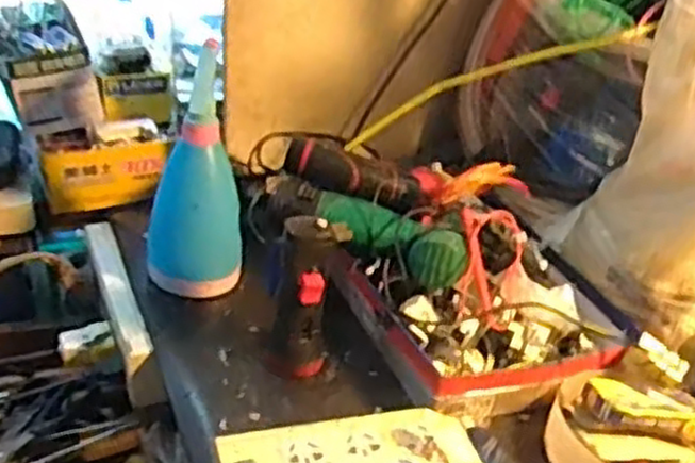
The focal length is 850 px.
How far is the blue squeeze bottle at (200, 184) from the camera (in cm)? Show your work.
Edges: (210, 38), (210, 299)
Real size ~ 22.4 cm
Size in pixels = 299 - 38 = 261 px
Distance = focal length * real size / size in pixels = 850 * 22.4 / 261 = 73.0 cm
